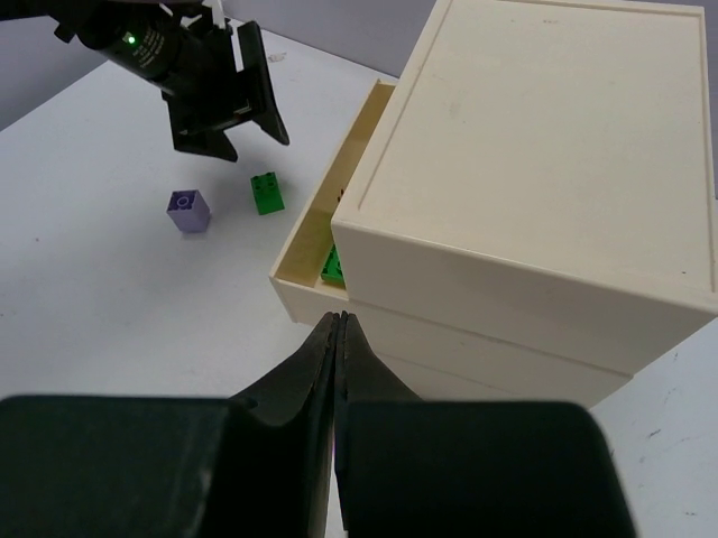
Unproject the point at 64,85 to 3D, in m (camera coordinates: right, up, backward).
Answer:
(-0.504, 0.324, -0.741)

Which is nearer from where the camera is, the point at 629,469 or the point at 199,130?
the point at 629,469

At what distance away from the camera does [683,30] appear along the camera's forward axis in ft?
0.88

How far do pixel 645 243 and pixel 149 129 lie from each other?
658mm

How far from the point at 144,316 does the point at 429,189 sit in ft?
1.25

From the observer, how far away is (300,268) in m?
0.33

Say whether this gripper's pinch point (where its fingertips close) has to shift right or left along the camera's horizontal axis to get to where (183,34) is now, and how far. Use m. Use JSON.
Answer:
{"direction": "left", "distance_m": 0.137}

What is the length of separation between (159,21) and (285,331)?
28.8 cm

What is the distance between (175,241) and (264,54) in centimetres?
24.0

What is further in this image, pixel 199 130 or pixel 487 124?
pixel 199 130

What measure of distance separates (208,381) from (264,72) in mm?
304

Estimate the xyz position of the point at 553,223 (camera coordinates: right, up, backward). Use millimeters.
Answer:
(90, 24, -204)

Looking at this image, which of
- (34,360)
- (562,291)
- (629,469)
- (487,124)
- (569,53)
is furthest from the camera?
(34,360)

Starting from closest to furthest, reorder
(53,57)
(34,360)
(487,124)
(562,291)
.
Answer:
(562,291) → (487,124) → (34,360) → (53,57)

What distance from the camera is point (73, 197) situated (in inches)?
22.95

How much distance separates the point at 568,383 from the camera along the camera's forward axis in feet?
0.91

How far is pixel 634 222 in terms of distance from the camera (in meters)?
0.20

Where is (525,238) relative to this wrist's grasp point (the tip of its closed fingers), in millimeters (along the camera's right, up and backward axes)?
(83, 34, -52)

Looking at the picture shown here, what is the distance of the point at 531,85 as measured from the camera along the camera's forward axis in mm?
256

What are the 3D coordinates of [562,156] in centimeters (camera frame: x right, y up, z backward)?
(10.5, 6.2, -22.5)

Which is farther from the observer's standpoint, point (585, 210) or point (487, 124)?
point (487, 124)

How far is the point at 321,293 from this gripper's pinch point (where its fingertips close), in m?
0.14

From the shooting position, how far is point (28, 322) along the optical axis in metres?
0.49

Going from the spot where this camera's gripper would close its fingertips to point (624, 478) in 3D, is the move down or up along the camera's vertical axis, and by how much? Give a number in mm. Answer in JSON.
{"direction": "down", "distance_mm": 148}

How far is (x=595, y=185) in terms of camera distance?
21.3 cm

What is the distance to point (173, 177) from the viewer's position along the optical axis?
1.922 feet

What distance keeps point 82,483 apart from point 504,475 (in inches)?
1.16
